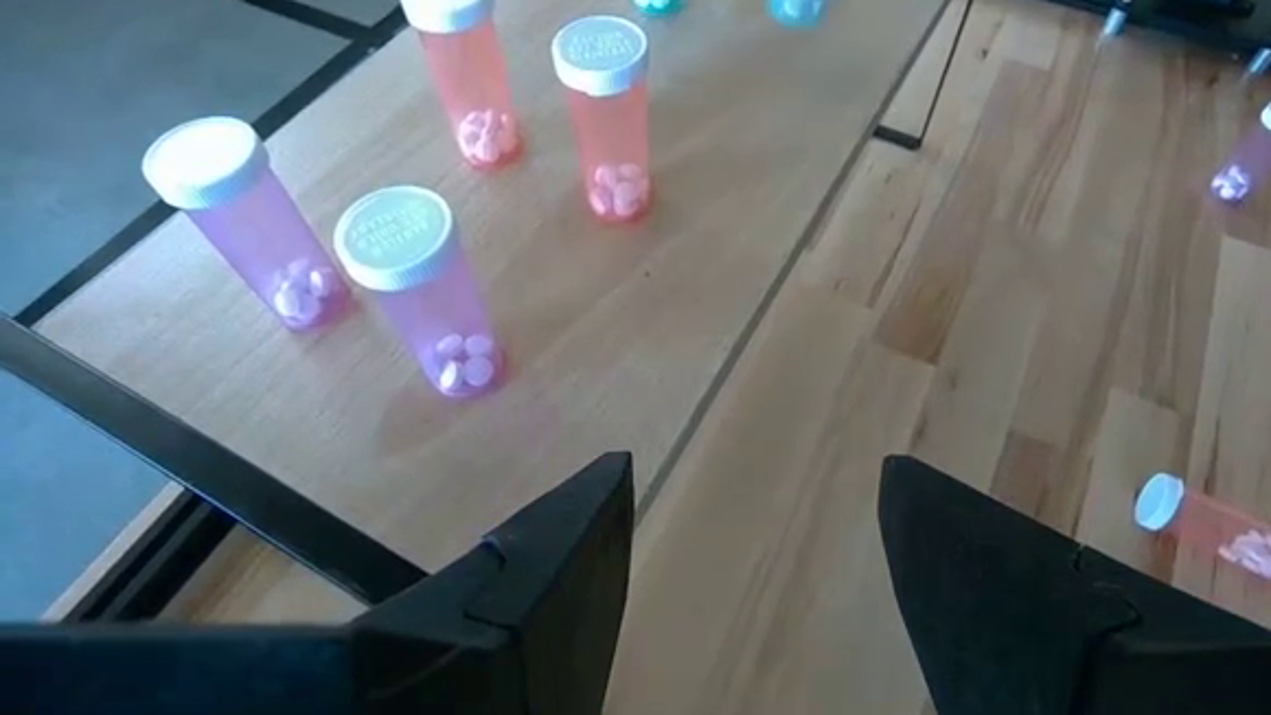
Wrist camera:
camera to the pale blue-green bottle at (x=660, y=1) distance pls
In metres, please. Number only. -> 0.303
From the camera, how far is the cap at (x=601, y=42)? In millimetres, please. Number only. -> 197
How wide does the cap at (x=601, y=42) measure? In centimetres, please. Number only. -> 2.6
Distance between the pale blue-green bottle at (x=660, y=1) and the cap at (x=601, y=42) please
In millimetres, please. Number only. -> 126
